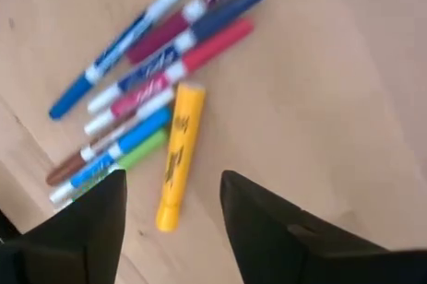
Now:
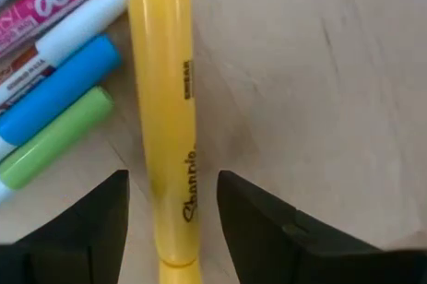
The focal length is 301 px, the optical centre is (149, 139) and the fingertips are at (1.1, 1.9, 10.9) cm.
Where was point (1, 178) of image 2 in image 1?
[118, 166]
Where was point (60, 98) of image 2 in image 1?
[145, 133]
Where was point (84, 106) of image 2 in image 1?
[154, 137]
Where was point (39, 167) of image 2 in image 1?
[135, 162]
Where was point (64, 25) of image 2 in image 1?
[149, 104]
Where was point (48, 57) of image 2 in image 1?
[141, 117]
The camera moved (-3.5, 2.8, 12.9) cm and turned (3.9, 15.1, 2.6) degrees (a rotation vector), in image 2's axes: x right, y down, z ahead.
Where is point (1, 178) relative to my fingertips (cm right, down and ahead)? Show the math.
In image 1: (118, 166)
Lens distortion: small
Corrected for the turn = (118, 166) rotated by (-3.9, -15.1, -2.6) degrees = (35, 193)
Disparity in x = 35 - 1 = 34 px
Pixels from centre = 35 - 149 = -114 px
Depth = (focal length * move right - pixels from centre * move ahead) / disparity = (301 * (-3.5) - (-114) * 12.9) / 34 = (-1053.5 - (-1470.6)) / 34 = 417.1 / 34 = 12.3 cm
Right of the camera = (x - centre x) * depth / focal length = (1 - 149) * 12.3 / 301 = -6.0 cm
Down from the camera = (y - centre y) * depth / focal length = (178 - 139) * 12.3 / 301 = 1.6 cm
Offset = (right, down, depth) - fingertips = (-6.0, 1.6, 12.3) - (1.1, 1.9, 10.9) = (-7.1, -0.3, 1.4) cm
Would the fingertips close on that exact spot? no
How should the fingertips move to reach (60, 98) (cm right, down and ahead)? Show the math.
In image 1: (145, 133)
Lens distortion: small
Corrected for the turn = (145, 133) rotated by (-3.9, -15.1, -2.6) degrees = (64, 156)
Disparity in y = 156 - 98 = 58 px
Pixels from centre = 156 - 139 = 17 px
Depth = (focal length * move down - pixels from centre * move ahead) / disparity = (301 * 2.8 - 17 * 12.9) / 58 = (842.8 - 219.3) / 58 = 623.5 / 58 = 10.8 cm
Right of the camera = (x - centre x) * depth / focal length = (60 - 149) * 10.8 / 301 = -3.2 cm
Down from the camera = (y - centre y) * depth / focal length = (98 - 139) * 10.8 / 301 = -1.5 cm
Offset = (right, down, depth) - fingertips = (-3.2, -1.5, 10.8) - (1.1, 1.9, 10.9) = (-4.3, -3.4, -0.1) cm
Would the fingertips close on that exact spot? no
